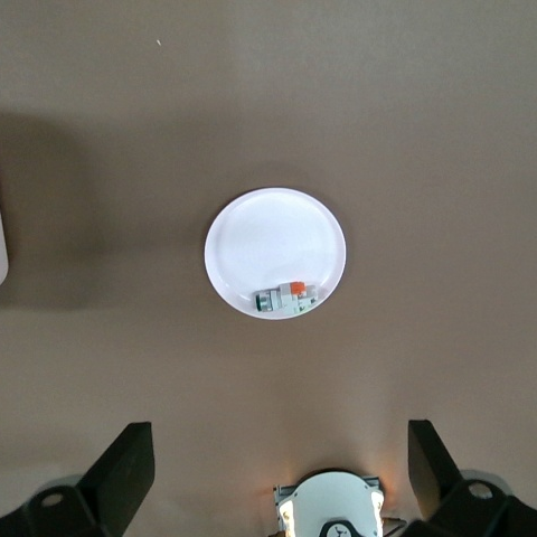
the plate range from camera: 57.4 cm
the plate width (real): 18.4 cm
